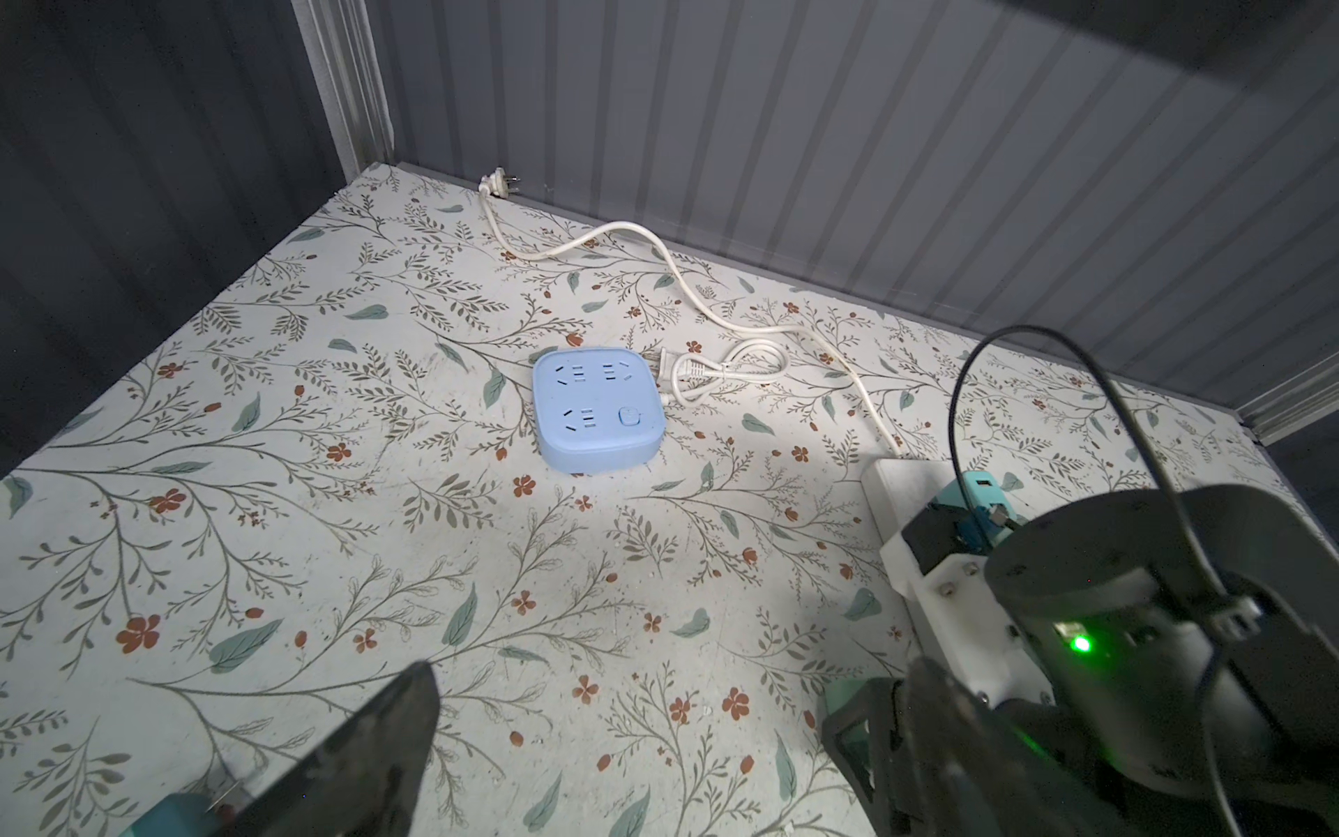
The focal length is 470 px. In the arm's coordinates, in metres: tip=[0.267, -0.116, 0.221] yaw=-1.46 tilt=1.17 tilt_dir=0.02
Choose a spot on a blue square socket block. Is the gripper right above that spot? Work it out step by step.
Blue square socket block: at (597, 396)
Going straight down, the gripper lands at: (582, 783)
Gap right in the image ≈ -0.016 m (as if seen from straight overhead; perspective puts the point's pixel right of the landing spot)
Gap up in the image ≈ 0.228 m
Image right, in the arm's axes = (cos(yaw), sin(yaw)) = (cos(-1.46), sin(-1.46)) = (0.111, -0.994)
Image up, in the arm's axes = (-sin(yaw), cos(yaw)) = (0.994, 0.111)
Move = gap right · image right + gap up · image up = -0.016 · (0.111, -0.994) + 0.228 · (0.994, 0.111) = (0.225, 0.041) m
Target = tip + move = (0.267, -0.116) + (0.225, 0.041) = (0.492, -0.075) m
Length of the move = √(0.225² + 0.041²) = 0.229 m
Lined up (within 0.02 m)? 0.229 ≥ 0.02, so no
